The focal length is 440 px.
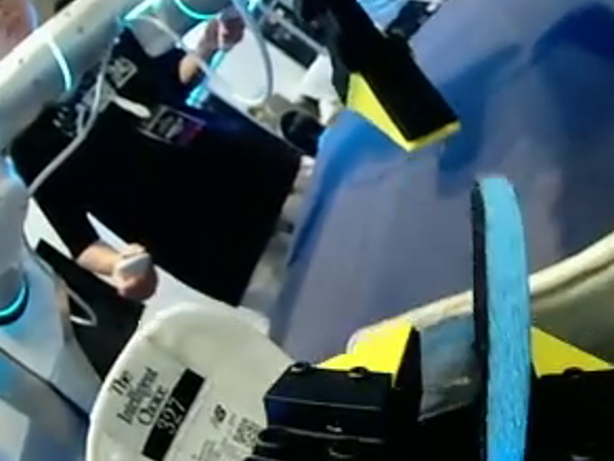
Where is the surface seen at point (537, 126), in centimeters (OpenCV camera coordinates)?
(16.2, -7.3, 27.7)

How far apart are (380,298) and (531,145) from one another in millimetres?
182

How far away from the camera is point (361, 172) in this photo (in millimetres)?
599

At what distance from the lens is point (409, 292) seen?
0.337m

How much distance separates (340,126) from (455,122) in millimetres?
767

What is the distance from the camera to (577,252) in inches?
7.72

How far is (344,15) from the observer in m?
0.155

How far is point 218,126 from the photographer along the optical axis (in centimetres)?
90.9

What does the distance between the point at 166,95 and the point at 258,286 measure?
429 mm

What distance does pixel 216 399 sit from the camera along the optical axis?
5.39 inches

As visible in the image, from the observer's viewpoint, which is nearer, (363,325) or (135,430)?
(135,430)

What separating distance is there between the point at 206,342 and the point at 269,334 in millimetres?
507

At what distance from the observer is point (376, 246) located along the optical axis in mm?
435

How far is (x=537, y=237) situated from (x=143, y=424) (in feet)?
0.731

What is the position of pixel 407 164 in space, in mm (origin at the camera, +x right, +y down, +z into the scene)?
(109, -72, 468)

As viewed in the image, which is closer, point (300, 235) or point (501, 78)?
point (501, 78)

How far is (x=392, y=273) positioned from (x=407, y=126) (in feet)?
0.832

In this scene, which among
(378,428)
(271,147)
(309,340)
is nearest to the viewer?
(378,428)

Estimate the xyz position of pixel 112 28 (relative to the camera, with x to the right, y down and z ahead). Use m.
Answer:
(-0.322, -0.275, 0.579)

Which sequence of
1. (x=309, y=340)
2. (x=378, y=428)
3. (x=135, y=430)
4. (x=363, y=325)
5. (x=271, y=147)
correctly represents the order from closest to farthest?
1. (x=378, y=428)
2. (x=135, y=430)
3. (x=363, y=325)
4. (x=309, y=340)
5. (x=271, y=147)

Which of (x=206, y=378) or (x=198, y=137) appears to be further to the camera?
(x=198, y=137)

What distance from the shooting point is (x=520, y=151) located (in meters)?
0.283

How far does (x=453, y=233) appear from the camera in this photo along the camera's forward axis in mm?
317
